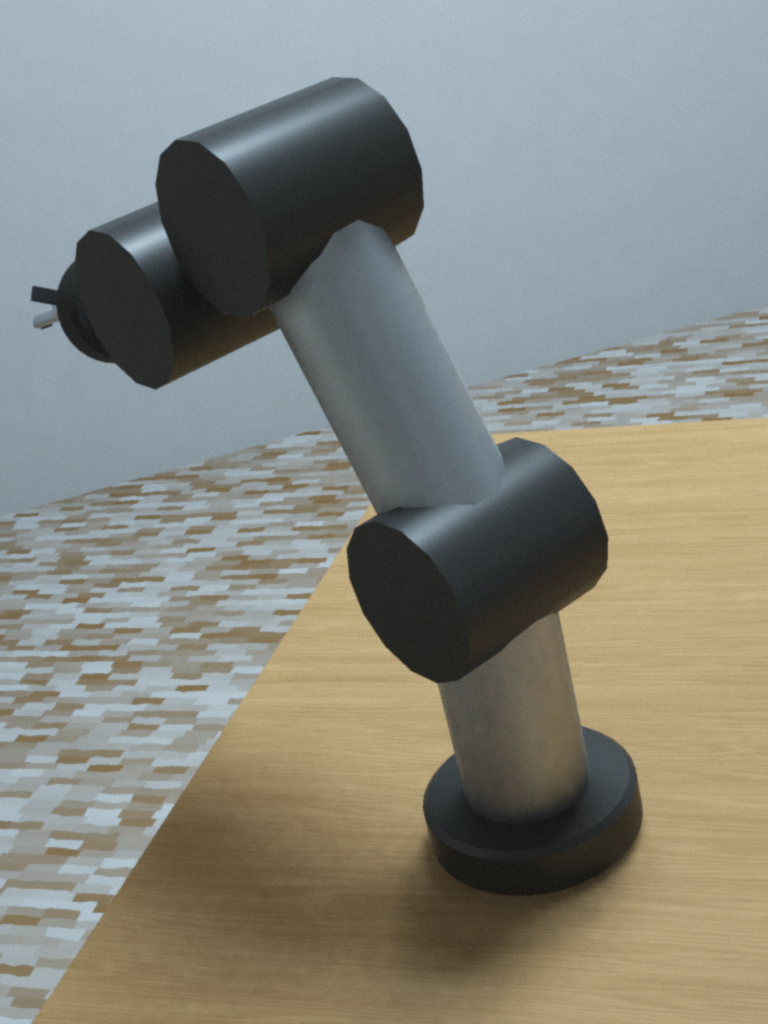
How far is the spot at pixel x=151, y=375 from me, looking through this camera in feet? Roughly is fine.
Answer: 3 ft
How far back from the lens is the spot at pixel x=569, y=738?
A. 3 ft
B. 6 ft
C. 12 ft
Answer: A
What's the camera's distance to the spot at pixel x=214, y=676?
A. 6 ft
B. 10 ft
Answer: B
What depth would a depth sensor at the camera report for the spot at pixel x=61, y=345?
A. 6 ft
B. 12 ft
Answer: B
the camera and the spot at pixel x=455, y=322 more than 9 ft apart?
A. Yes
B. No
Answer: A
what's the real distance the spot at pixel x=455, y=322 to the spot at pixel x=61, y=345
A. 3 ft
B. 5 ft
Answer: A
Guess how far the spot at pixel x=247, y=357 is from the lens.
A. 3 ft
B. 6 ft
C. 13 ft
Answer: C
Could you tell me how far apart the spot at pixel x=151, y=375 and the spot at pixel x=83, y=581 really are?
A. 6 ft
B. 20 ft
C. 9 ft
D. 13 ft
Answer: C
